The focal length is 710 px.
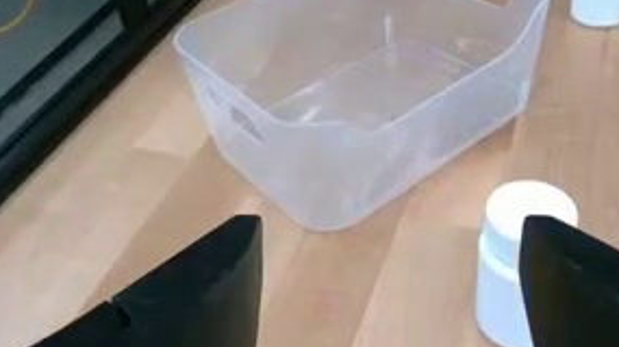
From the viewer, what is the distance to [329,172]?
35.5 centimetres

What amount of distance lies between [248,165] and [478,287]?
0.506 ft

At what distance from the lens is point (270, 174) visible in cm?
38.5

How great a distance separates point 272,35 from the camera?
1.491 feet

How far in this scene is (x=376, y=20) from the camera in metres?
0.503

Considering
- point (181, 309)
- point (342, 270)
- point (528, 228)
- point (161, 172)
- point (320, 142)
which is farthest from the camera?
point (161, 172)

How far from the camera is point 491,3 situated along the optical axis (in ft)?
1.455

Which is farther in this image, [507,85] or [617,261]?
[507,85]

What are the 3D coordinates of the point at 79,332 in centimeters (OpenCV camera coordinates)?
(-2.2, 1.5, 6.9)

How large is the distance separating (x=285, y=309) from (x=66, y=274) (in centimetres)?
12.6

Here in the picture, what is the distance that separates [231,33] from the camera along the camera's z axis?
43.2 centimetres

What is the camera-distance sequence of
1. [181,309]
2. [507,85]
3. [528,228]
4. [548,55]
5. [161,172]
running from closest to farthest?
[181,309]
[528,228]
[507,85]
[161,172]
[548,55]

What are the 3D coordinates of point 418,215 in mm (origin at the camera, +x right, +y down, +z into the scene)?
(59, 23, 388)

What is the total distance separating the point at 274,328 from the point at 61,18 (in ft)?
8.180

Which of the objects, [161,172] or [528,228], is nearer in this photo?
[528,228]

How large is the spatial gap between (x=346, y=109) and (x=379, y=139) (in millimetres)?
113

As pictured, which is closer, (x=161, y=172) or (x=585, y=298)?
(x=585, y=298)

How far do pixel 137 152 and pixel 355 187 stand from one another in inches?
6.51

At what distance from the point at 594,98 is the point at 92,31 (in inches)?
89.36

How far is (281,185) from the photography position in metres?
0.381

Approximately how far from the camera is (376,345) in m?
0.329

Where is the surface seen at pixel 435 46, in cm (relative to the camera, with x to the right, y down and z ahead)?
(9.0, -9.1, 49.8)

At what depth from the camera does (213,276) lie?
83mm
